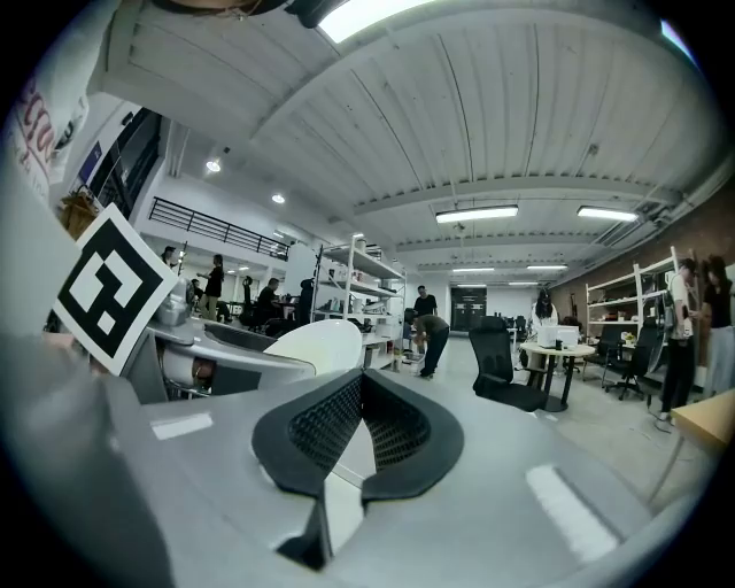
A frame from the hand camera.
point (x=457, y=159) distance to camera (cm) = 122
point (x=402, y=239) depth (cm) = 315
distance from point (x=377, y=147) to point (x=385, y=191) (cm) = 62
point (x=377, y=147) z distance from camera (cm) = 125
